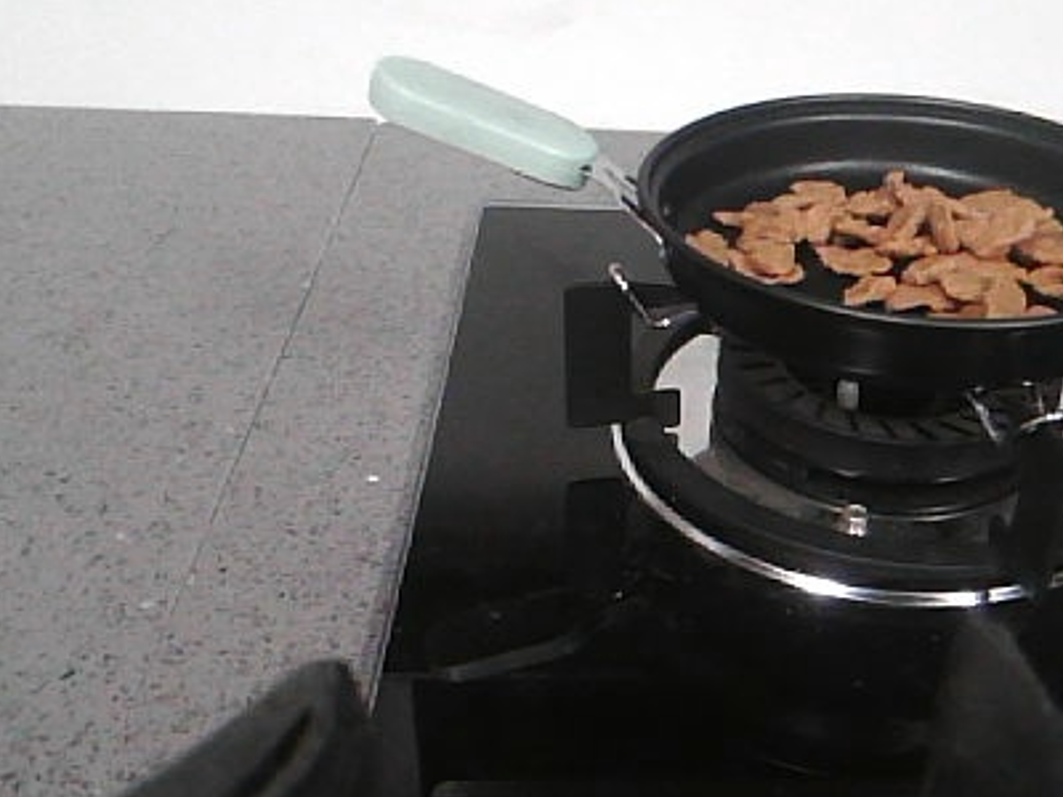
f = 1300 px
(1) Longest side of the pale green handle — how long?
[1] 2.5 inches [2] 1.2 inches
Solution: 1
